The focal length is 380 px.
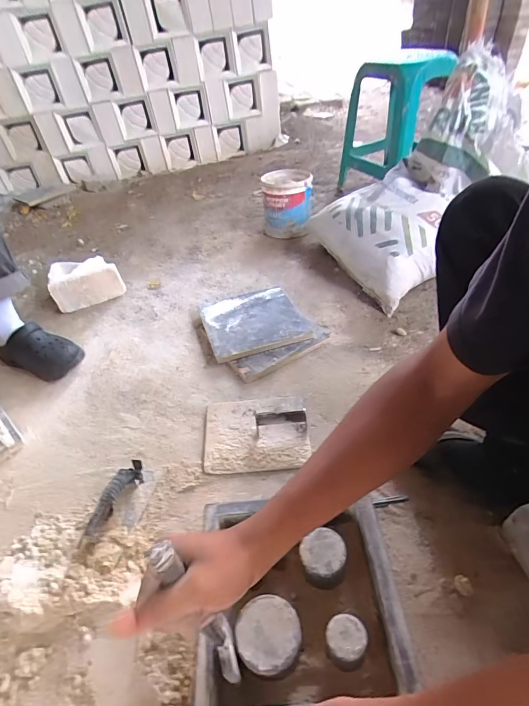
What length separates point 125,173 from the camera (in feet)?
6.60

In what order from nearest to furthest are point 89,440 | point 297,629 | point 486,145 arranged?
point 297,629
point 89,440
point 486,145

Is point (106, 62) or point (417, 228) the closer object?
point (417, 228)

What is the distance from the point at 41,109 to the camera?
1660mm

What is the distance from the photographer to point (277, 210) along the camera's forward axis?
1.34m

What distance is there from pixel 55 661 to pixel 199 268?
1036 millimetres

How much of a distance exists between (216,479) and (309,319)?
1.649ft

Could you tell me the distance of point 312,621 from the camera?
1.616 ft

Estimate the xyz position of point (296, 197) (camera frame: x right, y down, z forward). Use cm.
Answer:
(11.1, -53.9, 132.7)

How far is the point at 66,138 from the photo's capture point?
1.76 m

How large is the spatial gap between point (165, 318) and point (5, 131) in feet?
4.56

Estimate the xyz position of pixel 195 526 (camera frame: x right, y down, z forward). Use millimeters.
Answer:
(-119, 300, 664)

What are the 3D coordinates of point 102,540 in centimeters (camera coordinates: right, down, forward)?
(-26.2, 30.2, 62.0)

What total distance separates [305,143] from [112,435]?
2159 millimetres

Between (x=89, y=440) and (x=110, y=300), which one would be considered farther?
(x=110, y=300)

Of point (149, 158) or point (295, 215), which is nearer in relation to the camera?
point (295, 215)

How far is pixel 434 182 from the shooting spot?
41.48 inches

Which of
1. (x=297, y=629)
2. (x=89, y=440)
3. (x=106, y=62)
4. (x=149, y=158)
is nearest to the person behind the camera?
(x=297, y=629)

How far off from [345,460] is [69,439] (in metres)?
0.66

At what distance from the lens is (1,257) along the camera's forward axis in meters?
0.81

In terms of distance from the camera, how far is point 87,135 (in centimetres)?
178.8

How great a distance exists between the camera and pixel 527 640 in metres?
0.50

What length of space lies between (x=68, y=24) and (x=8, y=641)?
1.82 metres
